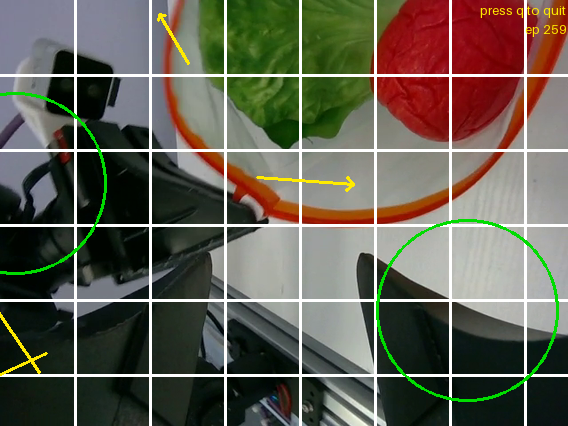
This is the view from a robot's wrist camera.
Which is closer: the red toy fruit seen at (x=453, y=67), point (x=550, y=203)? the red toy fruit seen at (x=453, y=67)
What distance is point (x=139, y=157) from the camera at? 20.8 cm
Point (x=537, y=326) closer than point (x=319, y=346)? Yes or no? yes
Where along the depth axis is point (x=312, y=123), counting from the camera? 20.8 cm
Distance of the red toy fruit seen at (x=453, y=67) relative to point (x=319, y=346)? 33.7 cm
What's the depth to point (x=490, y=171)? 23.8 cm
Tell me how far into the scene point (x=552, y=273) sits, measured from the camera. 22.1 cm
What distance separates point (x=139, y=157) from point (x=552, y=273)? 27.0 cm
